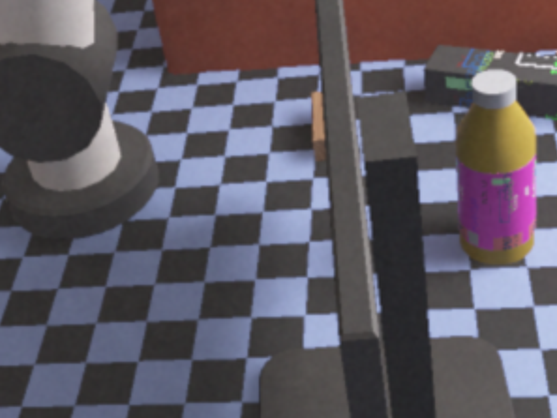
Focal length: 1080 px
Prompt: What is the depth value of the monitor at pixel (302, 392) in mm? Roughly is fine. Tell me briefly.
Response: Looks like 768 mm.

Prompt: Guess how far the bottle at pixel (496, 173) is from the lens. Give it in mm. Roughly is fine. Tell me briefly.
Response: Somewhere near 797 mm.

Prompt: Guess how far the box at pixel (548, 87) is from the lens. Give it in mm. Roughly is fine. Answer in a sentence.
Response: That's 964 mm.

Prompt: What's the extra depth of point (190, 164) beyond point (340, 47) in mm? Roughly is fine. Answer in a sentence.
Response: It's 703 mm deeper.

